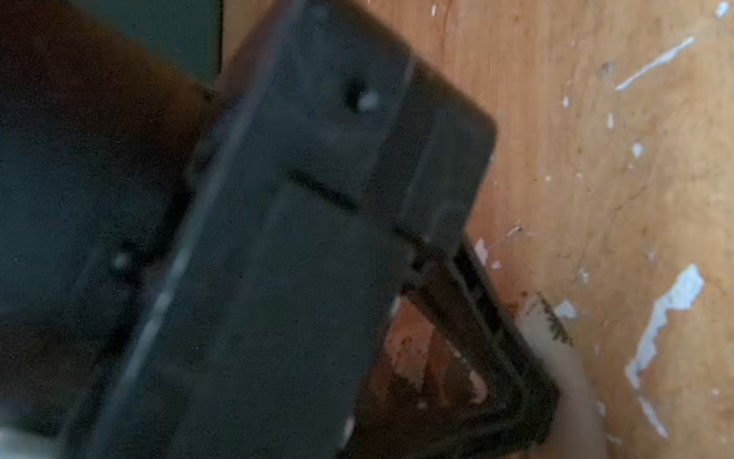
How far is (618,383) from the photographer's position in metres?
0.120

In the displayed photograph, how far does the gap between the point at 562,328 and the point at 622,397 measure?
0.023 m

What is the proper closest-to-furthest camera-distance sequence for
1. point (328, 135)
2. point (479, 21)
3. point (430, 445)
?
point (328, 135)
point (430, 445)
point (479, 21)

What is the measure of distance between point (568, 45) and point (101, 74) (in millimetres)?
122

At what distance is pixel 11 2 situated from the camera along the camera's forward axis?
0.217 ft

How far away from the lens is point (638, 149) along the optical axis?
124 mm

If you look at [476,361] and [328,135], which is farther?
[476,361]

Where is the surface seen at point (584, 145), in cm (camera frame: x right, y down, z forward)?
(6.1, -2.2, 13.6)

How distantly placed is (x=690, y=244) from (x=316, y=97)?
0.336 feet

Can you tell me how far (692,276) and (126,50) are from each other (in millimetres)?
118

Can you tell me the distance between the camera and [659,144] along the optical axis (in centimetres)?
12.0

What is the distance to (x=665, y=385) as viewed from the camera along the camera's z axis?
11.2 centimetres

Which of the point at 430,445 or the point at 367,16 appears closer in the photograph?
the point at 367,16

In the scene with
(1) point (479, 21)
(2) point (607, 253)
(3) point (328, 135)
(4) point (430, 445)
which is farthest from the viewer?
(1) point (479, 21)

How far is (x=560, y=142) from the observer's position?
0.467 ft

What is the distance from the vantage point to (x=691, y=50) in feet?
0.384

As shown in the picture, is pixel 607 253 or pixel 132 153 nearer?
pixel 132 153

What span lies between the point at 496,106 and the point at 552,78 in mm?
21

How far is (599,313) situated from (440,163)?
90 millimetres

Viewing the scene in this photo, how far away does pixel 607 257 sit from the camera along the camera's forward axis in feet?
0.416

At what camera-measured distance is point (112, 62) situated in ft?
0.229

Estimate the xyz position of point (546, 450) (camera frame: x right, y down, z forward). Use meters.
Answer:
(0.047, 0.054, 0.123)

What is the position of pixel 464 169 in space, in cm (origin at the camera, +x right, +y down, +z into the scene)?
(1.2, -0.7, 6.1)
